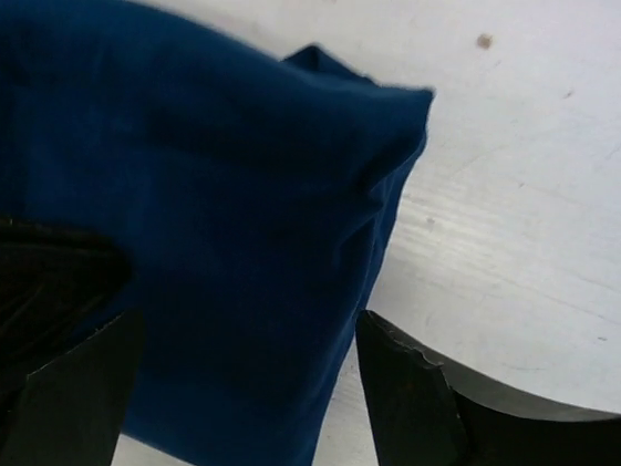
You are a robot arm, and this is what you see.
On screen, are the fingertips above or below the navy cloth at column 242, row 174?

below

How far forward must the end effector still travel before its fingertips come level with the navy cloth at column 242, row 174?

0.064 meters

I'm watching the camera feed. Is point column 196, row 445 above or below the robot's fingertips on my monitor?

below

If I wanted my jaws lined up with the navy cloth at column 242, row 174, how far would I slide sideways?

left 0.004 meters

